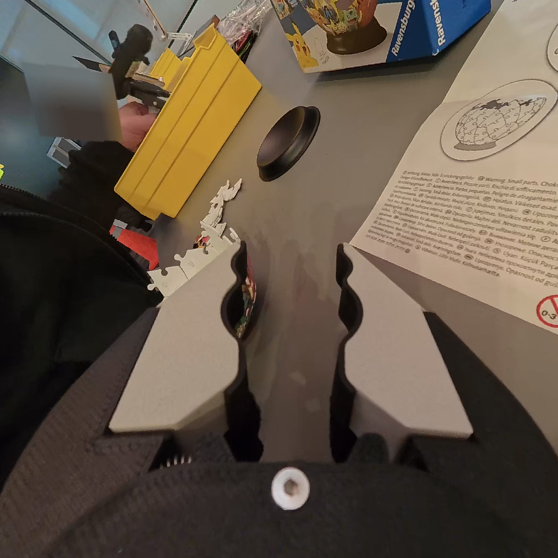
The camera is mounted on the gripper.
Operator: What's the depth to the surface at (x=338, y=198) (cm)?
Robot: 22.8
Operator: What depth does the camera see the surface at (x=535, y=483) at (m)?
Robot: 0.053
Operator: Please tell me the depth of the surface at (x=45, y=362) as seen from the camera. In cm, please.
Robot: 22.3
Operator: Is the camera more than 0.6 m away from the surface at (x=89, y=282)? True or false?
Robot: false
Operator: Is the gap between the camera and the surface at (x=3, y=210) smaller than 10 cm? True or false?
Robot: false
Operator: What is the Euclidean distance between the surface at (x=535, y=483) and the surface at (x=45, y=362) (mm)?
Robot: 268
